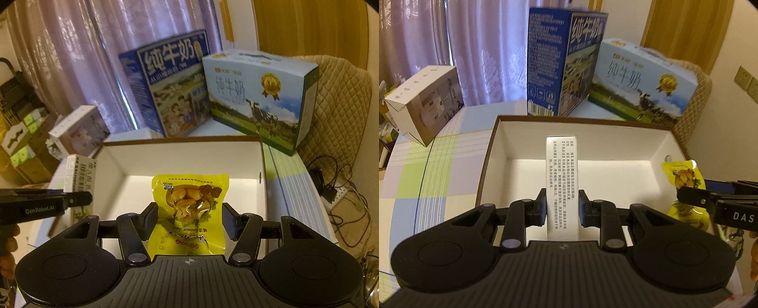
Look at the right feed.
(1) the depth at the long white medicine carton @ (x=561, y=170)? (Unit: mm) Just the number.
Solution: 131
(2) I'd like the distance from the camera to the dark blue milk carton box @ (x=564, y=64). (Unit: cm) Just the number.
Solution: 32
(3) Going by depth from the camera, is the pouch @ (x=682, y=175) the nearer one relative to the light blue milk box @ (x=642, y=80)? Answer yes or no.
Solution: yes
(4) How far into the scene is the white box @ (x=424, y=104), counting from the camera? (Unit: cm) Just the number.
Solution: 30
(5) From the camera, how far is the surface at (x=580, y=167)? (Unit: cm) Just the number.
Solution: 37
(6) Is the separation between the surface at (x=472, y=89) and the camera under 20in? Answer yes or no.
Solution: no
